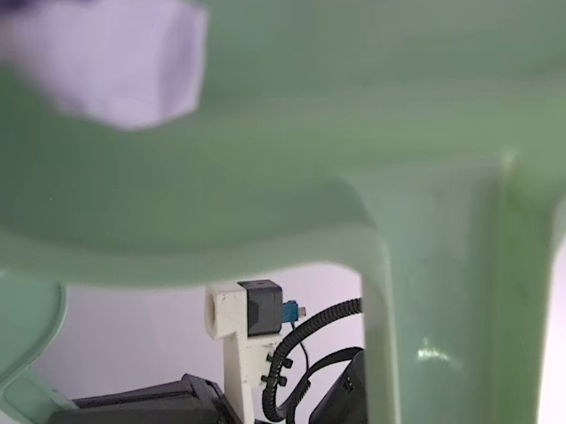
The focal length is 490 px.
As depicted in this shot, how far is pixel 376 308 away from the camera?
63 millimetres

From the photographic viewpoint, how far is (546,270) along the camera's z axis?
63mm

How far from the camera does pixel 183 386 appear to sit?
36.2cm

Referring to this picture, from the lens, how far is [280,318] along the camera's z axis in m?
0.355

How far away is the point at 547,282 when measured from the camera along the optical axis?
0.208 ft

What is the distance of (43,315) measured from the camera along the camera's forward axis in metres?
0.316

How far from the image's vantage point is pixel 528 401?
0.074 metres
